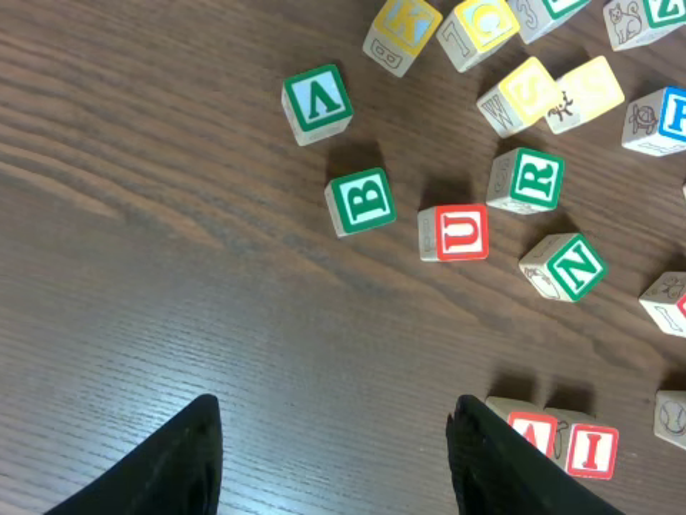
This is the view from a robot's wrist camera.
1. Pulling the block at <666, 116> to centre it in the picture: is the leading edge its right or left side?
left
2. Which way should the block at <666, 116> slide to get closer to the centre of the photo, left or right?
left
